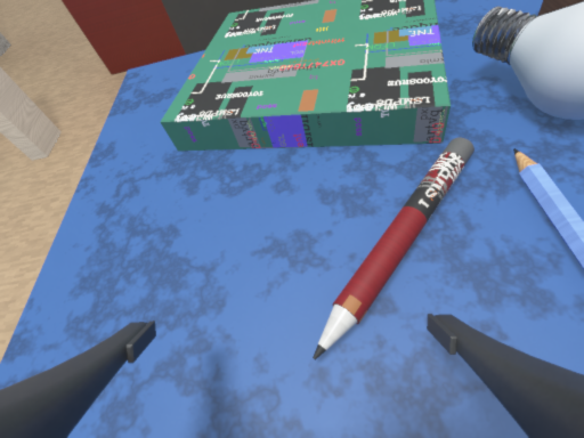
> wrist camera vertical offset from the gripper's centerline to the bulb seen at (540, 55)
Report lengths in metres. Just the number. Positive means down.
-0.107
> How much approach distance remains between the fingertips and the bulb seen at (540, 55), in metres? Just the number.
0.066
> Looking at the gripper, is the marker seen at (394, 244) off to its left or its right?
right
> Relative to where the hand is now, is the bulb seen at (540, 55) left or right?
right
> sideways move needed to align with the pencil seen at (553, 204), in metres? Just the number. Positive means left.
-0.114
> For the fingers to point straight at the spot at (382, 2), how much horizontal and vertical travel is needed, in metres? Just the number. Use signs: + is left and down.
(-0.071, -0.182)
